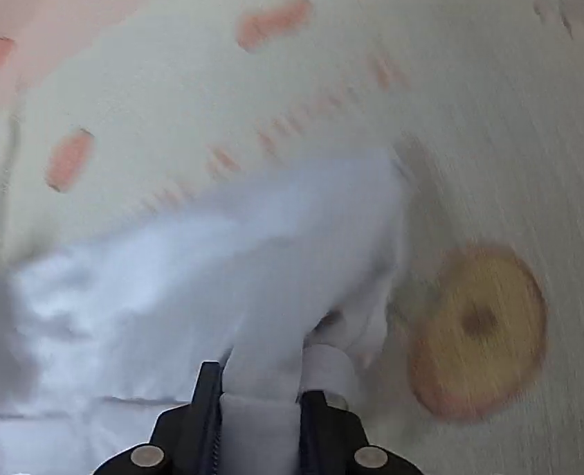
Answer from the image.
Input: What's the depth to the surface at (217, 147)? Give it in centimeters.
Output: 24.4 centimeters
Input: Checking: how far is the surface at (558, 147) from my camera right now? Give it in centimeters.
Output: 15.8 centimeters
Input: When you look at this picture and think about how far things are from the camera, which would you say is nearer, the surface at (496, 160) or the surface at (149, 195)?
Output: The surface at (496, 160)
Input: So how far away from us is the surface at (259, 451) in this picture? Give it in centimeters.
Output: 9.6 centimeters
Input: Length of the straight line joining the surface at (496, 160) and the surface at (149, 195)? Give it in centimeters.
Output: 20.0 centimeters
